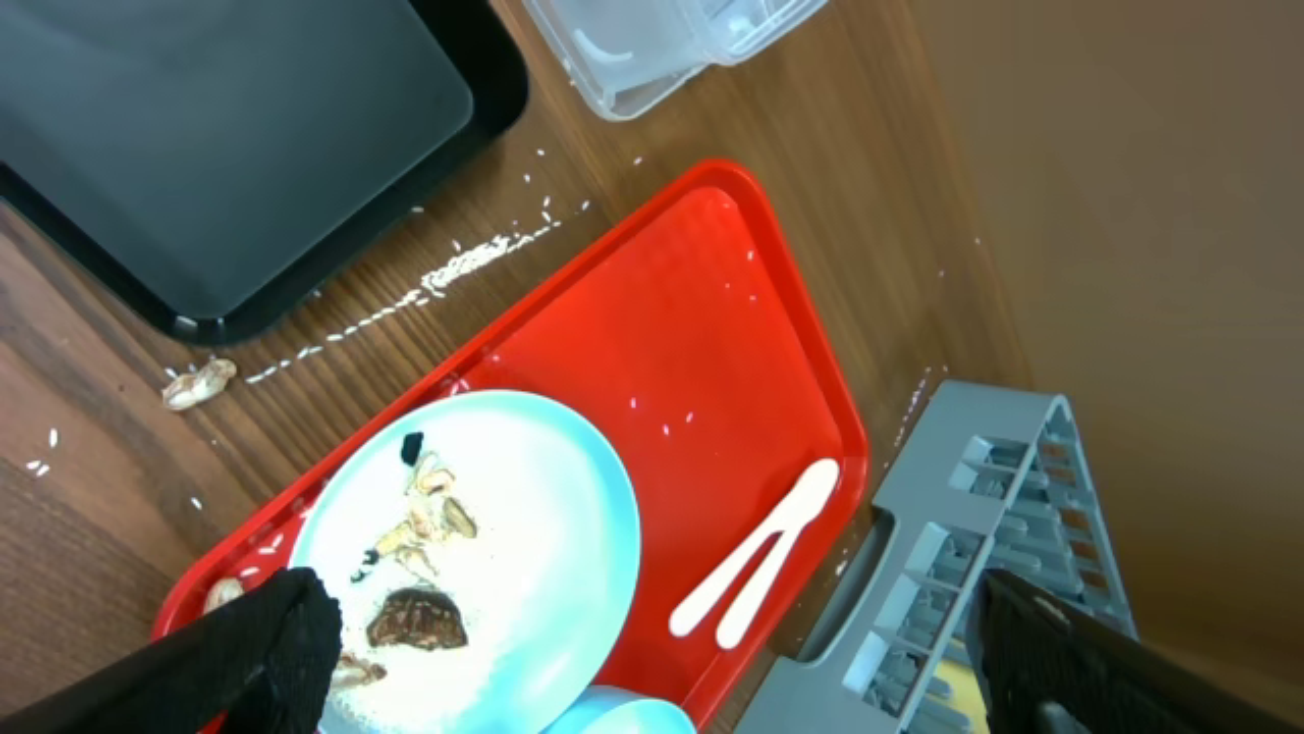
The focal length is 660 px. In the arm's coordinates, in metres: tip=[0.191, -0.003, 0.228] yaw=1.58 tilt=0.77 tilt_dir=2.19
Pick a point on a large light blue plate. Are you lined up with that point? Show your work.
Large light blue plate: pixel (532, 459)
Where the gripper would land if lowered straight down: (299, 420)
Offset right in the picture ≈ 0.109 m
Offset up in the picture ≈ -0.027 m
Picture right, in the arm's axes = (cos(yaw), sin(yaw)) = (cos(1.58), sin(1.58)) = (-0.009, 1.000)
Picture up, in the arm's axes = (-sin(yaw), cos(yaw)) = (-1.000, -0.009)
Move = offset right × picture right + offset up × picture up = 0.109 × (-0.009, 1.000) + (-0.027) × (-1.000, -0.009) = (0.026, 0.109) m
Goal = tip + move = (0.191, -0.003) + (0.026, 0.109) = (0.217, 0.106) m
Distance to move = √(0.026² + 0.109²) = 0.112 m
Lined up (within 0.02 m)? 0.112 ≥ 0.02, so no
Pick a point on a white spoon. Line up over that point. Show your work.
White spoon: pixel (799, 506)
Where the gripper would land if lowered straight down: (299, 420)
Offset right in the picture ≈ 0.326 m
Offset up in the picture ≈ -0.085 m
Picture right, in the arm's axes = (cos(yaw), sin(yaw)) = (cos(1.58), sin(1.58)) = (-0.009, 1.000)
Picture up, in the arm's axes = (-sin(yaw), cos(yaw)) = (-1.000, -0.009)
Move = offset right × picture right + offset up × picture up = 0.326 × (-0.009, 1.000) + (-0.085) × (-1.000, -0.009) = (0.082, 0.327) m
Goal = tip + move = (0.191, -0.003) + (0.082, 0.327) = (0.273, 0.324) m
Distance to move = √(0.082² + 0.327²) = 0.337 m
Lined up to begin with (within 0.02 m)? 0.337 ≥ 0.02, so no
